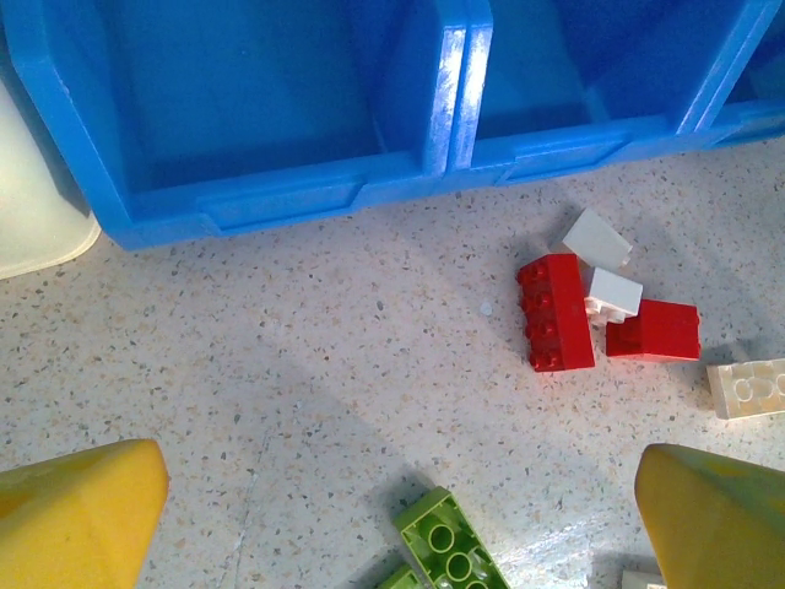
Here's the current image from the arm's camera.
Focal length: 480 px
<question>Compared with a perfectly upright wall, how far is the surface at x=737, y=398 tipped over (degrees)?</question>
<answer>87 deg</answer>
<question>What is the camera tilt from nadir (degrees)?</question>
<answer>17 deg</answer>
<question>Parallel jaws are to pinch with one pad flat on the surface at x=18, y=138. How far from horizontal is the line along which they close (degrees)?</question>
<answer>3 deg</answer>
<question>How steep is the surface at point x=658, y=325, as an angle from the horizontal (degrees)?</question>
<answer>1 deg</answer>
